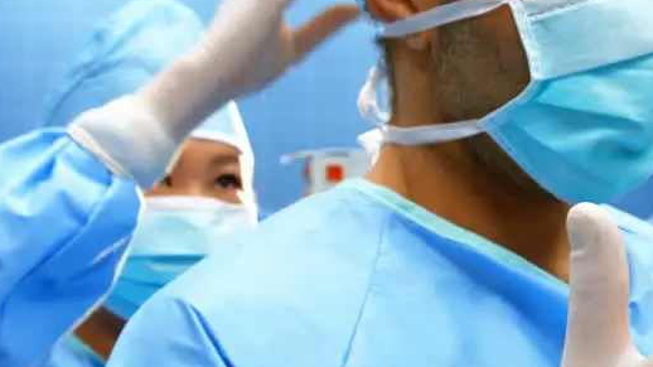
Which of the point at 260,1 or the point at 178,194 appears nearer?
the point at 260,1

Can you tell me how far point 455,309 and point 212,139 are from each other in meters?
1.20

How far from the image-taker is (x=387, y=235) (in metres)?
0.96

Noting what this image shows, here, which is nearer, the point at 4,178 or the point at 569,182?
the point at 569,182

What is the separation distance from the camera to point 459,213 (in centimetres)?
99

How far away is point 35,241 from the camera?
1.34 meters

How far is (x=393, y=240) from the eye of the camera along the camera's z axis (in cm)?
96

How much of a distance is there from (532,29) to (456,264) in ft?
0.69

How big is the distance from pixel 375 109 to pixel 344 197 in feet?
0.44

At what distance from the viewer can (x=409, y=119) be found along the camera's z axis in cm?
102

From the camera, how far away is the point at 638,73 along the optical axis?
0.95 meters

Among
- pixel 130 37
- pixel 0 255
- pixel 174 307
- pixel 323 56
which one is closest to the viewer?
pixel 174 307

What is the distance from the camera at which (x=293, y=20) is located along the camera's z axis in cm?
465

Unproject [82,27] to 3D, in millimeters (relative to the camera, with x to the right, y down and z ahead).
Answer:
(-942, -618, 4559)

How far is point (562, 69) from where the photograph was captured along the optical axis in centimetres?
92

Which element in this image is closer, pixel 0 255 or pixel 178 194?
pixel 0 255

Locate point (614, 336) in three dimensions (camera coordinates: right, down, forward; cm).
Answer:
(17, 9, 63)

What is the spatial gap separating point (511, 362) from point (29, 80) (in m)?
3.91

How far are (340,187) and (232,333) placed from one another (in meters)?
0.23

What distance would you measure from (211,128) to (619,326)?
1.50 m

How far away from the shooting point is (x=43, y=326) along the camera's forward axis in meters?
1.41

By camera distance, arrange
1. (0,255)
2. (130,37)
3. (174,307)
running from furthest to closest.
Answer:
(130,37), (0,255), (174,307)

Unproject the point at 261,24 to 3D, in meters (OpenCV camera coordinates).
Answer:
(-0.08, -0.20, 1.44)
